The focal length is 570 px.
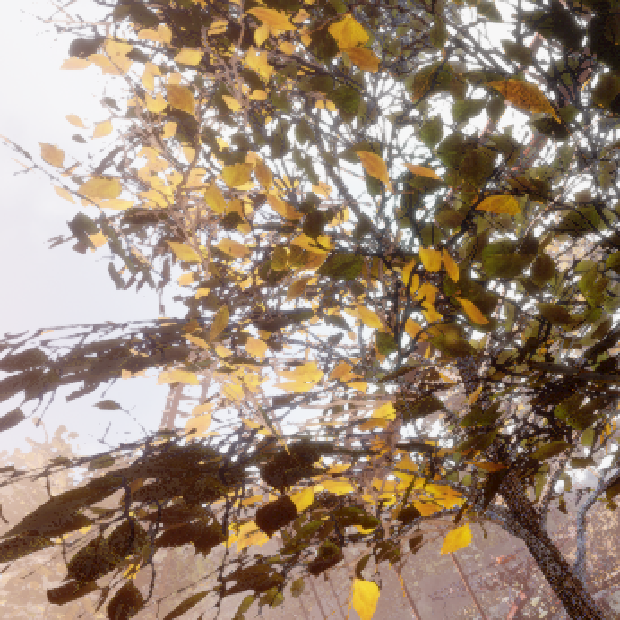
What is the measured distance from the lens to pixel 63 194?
7.31 feet

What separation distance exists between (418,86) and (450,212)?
57cm

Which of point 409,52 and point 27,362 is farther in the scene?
point 409,52

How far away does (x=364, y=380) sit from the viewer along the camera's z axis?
10.3 ft

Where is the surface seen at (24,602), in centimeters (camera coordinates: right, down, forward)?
(-1493, 1553, 3070)

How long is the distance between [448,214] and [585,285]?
67 cm

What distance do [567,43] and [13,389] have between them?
2.54 meters

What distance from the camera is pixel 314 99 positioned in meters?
4.33

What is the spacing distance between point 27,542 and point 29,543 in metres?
0.01

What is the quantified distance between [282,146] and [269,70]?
0.48 metres

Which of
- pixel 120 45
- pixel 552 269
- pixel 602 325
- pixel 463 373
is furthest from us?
pixel 120 45

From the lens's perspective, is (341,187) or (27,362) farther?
(341,187)

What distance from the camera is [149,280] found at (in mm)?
2065

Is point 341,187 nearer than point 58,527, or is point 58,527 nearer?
point 58,527

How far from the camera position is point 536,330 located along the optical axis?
7.31 feet

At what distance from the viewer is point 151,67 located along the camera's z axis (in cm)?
377

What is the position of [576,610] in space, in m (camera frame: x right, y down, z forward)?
(1.58, 1.77, 3.19)

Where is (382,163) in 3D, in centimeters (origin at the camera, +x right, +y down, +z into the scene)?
(21, -40, 160)

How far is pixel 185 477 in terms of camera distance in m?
1.73

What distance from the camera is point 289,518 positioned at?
221cm

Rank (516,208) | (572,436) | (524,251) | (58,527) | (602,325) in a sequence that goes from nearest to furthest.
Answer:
1. (58,527)
2. (602,325)
3. (516,208)
4. (524,251)
5. (572,436)

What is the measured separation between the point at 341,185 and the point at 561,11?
2649 mm

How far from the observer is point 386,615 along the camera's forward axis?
224 feet
